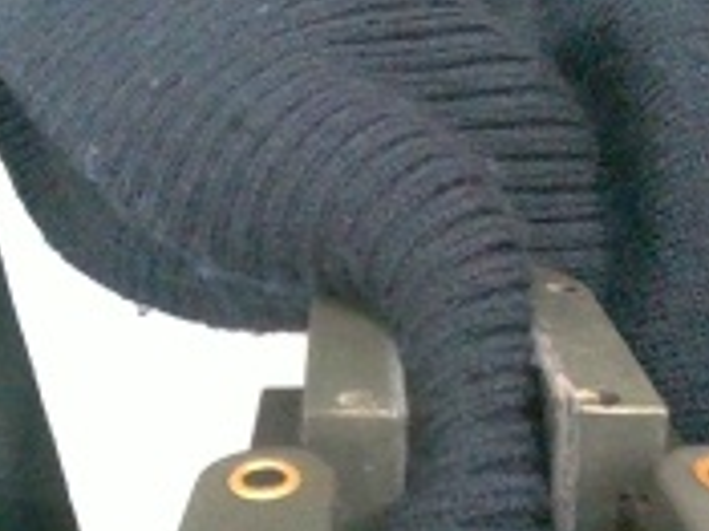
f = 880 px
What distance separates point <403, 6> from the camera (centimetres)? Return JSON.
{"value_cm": 11.1}

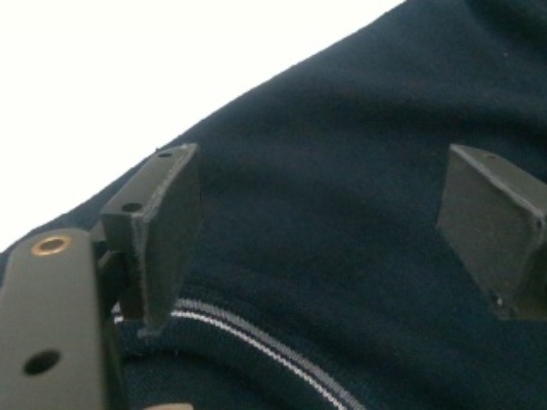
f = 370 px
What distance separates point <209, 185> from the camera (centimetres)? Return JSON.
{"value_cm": 21.1}

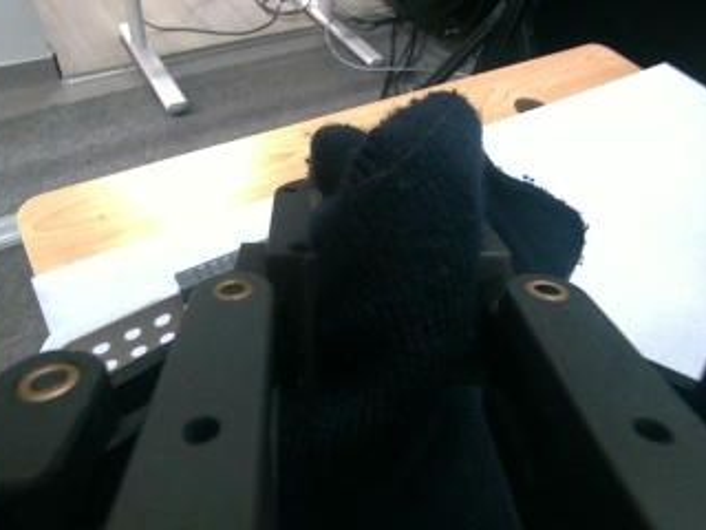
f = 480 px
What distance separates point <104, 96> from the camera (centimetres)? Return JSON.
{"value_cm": 142.4}

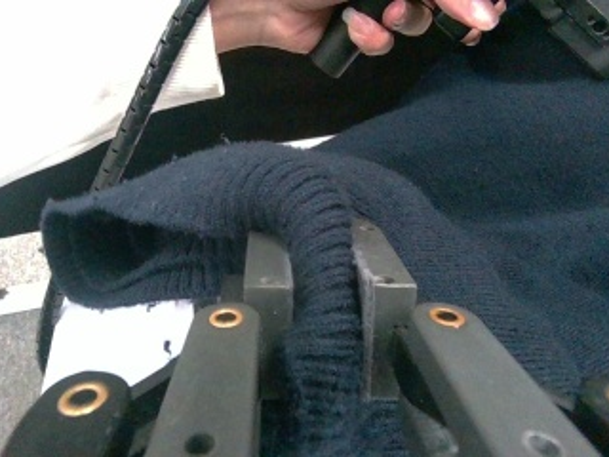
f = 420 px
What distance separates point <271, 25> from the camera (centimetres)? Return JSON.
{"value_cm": 22.0}

